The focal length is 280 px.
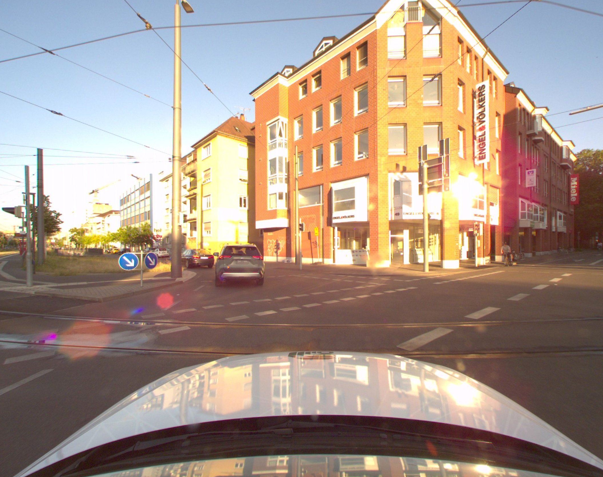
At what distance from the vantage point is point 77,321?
5805 millimetres

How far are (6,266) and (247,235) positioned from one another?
70.2 ft

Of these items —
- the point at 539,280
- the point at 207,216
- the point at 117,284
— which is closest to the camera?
the point at 117,284

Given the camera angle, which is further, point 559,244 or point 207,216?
point 559,244

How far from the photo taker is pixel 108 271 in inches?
701

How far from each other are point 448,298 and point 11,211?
594 inches

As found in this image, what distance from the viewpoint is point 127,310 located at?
22.1 ft

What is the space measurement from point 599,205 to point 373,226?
56.5 m

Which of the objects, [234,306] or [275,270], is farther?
[275,270]

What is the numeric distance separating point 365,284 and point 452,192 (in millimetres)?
11827

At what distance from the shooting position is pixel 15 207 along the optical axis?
1032 cm

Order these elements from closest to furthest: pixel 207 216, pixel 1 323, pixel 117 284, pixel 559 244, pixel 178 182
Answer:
pixel 1 323 → pixel 117 284 → pixel 178 182 → pixel 207 216 → pixel 559 244

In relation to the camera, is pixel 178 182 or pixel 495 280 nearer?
pixel 495 280

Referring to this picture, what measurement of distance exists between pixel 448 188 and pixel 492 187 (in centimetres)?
1198

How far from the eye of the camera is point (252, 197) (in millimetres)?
36652

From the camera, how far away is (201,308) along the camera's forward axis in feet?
22.2

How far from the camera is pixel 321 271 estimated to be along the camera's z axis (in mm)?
17502

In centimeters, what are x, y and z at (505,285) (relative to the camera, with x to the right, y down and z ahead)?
(745, 171, 997)

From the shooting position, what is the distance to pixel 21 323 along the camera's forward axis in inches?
221

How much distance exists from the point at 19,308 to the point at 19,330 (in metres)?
2.59

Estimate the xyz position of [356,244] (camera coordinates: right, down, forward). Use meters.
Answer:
(5.23, 0.61, 26.24)

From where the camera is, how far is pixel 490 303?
6957mm

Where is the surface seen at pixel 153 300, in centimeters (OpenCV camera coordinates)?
(-410, 170, 773)
